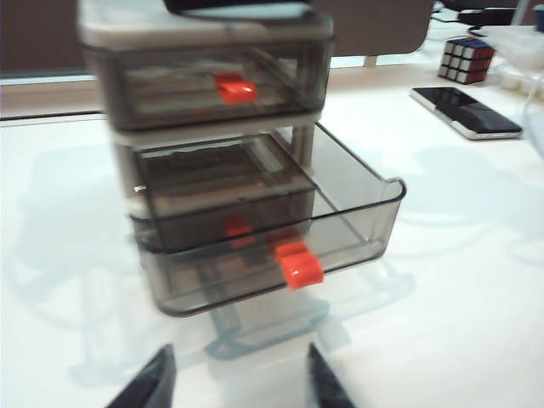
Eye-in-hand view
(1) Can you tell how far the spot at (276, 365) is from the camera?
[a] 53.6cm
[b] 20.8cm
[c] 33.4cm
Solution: b
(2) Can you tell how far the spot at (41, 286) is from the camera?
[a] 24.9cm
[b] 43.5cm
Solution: a
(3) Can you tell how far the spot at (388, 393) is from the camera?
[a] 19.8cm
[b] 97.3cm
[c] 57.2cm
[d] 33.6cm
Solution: a
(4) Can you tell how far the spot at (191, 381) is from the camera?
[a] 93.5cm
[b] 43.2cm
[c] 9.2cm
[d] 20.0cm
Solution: d
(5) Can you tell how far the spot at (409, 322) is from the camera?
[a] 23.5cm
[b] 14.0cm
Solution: a
